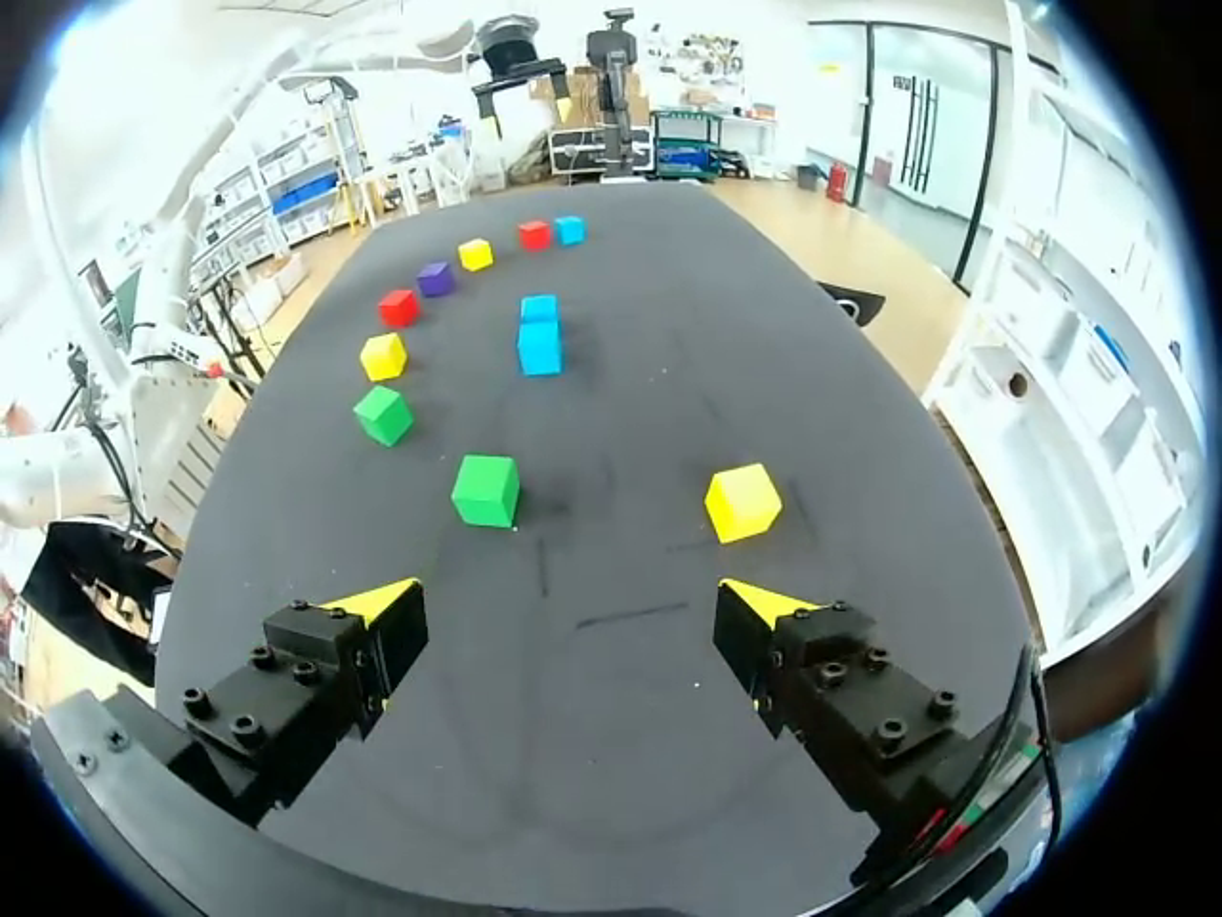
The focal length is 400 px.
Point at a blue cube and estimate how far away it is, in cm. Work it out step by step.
Position in the image: (541, 358)
Endpoints: (540, 321), (540, 375)
Apparent span = 375 - 321 = 54 px
Actual span: about 4.3 cm
Depth = focal length * actual span / apparent span = 400 * 4.3 / 54 = 31.9 cm
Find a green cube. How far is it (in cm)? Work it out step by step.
Position in the image: (485, 488)
Endpoints: (482, 524), (487, 457)
Apparent span = sqrt((487 - 482)^2 + (524 - 457)^2) = 67 px
Actual span: about 3.9 cm
Depth = focal length * actual span / apparent span = 400 * 3.9 / 67 = 23.3 cm
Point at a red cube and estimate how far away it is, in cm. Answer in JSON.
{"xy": [401, 310], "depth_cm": 37.9}
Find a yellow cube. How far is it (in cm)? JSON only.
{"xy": [739, 501], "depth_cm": 19.9}
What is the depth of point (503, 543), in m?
0.226
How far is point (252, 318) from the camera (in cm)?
213.9
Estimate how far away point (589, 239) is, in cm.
49.6
